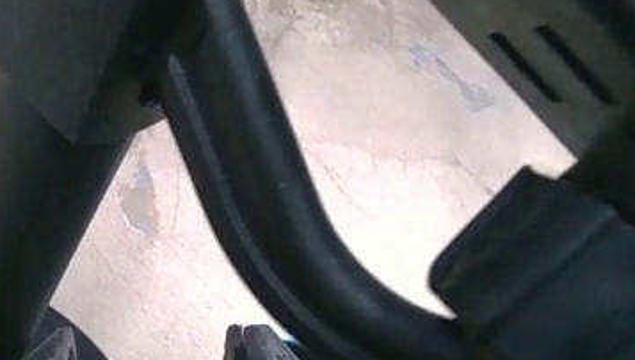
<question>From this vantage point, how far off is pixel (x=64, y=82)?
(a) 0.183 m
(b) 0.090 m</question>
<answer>(b)</answer>
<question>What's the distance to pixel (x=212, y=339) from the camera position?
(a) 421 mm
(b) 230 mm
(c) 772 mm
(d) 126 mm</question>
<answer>(b)</answer>
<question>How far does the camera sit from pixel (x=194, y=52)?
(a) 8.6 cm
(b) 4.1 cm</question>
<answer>(a)</answer>
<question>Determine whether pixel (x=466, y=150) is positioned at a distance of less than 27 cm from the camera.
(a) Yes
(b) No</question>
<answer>(b)</answer>
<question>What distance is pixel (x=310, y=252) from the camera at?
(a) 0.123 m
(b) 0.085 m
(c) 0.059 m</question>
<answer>(b)</answer>
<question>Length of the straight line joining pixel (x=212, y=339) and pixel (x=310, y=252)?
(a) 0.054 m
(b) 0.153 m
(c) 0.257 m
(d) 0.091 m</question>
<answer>(b)</answer>
